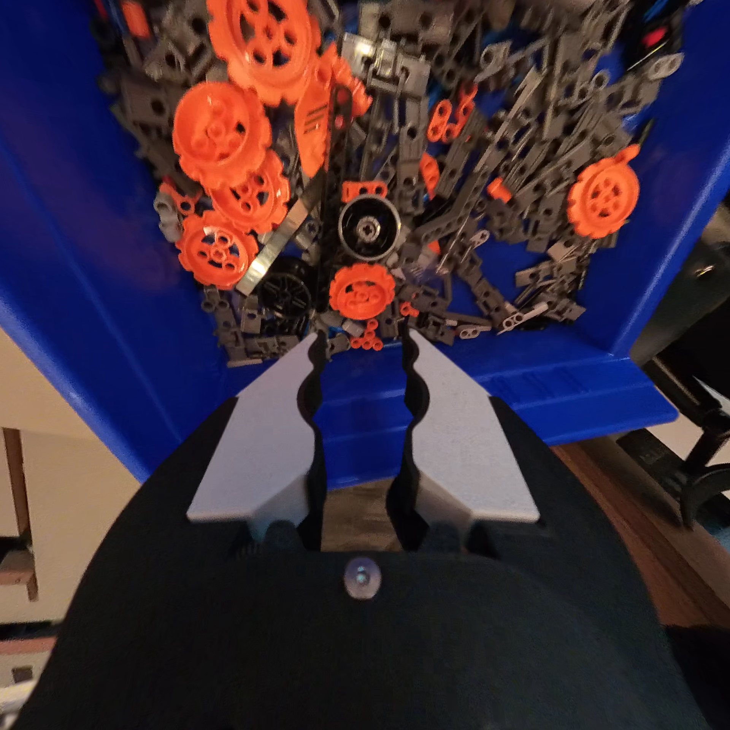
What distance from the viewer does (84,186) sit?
10.2cm

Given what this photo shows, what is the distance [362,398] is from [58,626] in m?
1.436

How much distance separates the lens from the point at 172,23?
111mm

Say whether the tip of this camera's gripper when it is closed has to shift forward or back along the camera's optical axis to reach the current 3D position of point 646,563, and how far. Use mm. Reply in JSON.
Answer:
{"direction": "forward", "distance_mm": 169}

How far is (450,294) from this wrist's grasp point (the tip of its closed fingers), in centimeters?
8.7

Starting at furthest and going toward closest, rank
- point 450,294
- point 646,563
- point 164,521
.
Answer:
point 646,563 → point 450,294 → point 164,521

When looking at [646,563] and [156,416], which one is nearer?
[156,416]

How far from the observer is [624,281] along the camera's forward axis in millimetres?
196

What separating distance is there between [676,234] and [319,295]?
0.651 ft

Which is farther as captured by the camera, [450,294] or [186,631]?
[450,294]

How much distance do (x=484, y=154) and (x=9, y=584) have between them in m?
1.320

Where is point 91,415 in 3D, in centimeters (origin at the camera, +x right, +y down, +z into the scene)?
(-8.9, 1.6, 10.0)

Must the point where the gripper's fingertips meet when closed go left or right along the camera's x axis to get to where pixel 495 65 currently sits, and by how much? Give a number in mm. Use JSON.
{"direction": "right", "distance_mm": 57}

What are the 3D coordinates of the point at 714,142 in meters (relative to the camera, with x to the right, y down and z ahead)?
(0.167, -0.107, 0.147)

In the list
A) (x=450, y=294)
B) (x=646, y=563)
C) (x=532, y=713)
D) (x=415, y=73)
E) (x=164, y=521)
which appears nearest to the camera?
(x=532, y=713)

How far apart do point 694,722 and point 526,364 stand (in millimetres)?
190

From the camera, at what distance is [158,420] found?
0.429 feet

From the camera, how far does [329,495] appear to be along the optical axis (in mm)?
1865

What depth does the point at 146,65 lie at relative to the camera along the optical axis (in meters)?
0.116

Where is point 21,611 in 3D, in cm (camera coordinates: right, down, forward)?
(-96.4, 69.1, 85.8)

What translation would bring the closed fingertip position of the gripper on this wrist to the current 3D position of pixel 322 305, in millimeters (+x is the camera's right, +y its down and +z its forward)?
(-25, -20, 29)

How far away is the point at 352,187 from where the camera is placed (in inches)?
5.92

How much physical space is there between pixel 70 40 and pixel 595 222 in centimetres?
24.2

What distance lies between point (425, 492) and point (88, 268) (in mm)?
125

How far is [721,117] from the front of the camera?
0.143m

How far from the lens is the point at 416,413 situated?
4.12 inches
